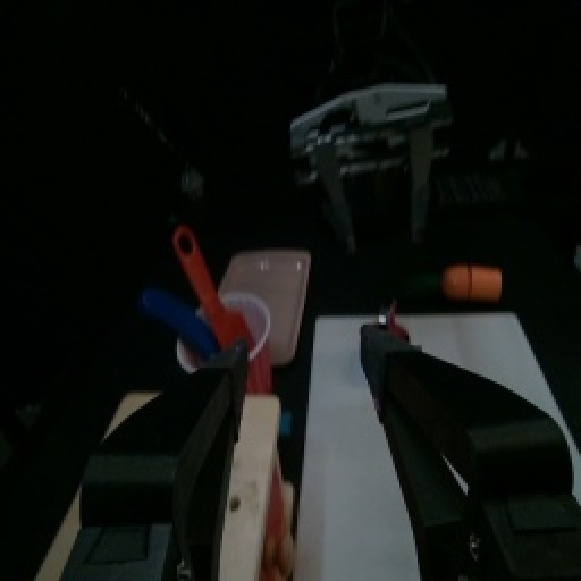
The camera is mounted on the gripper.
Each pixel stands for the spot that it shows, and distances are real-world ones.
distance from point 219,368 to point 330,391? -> Approximately 32.9 centimetres.
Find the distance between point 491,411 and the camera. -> Approximately 7.9 centimetres.
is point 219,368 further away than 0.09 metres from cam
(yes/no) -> Yes.
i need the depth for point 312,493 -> Approximately 34.5 centimetres.
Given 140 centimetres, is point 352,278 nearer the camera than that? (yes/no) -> Yes.
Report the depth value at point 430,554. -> Approximately 9.9 centimetres.
